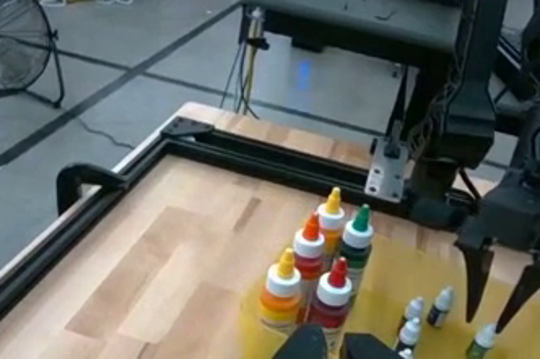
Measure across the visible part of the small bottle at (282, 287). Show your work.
Real size ≈ 6.8 cm
Edge pixels: (274, 328), (290, 248)
Size in the image = √((290 − 274)² + (328 − 248)²) = 82 px
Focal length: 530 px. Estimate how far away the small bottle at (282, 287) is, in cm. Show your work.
Distance from the camera = focal length × real size / size in the image = 530 × 6.8 / 82 = 44.0 cm
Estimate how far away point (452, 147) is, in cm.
62.7
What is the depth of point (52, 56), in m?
2.781
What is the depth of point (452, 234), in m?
0.702
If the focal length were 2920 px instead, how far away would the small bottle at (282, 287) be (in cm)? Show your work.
Distance from the camera = focal length × real size / size in the image = 2920 × 6.8 / 82 = 242.1 cm
